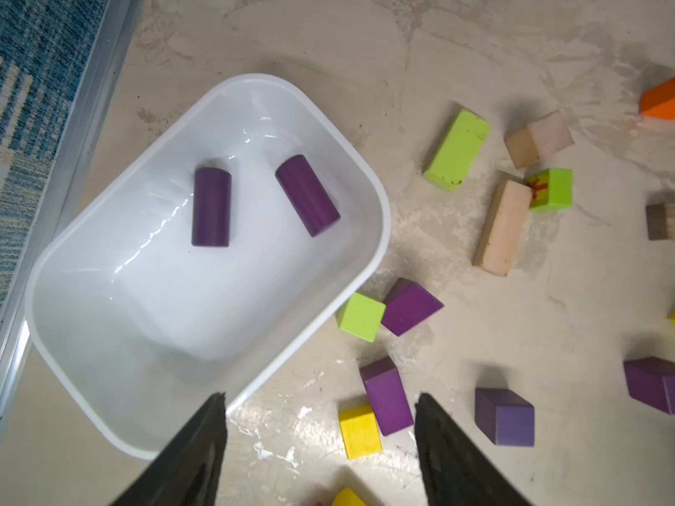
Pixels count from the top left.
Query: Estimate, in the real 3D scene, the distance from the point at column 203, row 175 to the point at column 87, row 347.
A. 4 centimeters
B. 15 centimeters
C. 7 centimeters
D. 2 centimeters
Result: B. 15 centimeters
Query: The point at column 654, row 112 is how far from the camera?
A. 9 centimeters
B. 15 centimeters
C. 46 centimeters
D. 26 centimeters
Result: D. 26 centimeters
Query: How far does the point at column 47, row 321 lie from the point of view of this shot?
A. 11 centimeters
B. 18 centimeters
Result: B. 18 centimeters
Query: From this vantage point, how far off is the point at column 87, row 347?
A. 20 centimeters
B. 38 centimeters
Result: A. 20 centimeters
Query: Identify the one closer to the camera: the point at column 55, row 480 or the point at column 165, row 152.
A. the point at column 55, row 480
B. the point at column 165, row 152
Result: B. the point at column 165, row 152
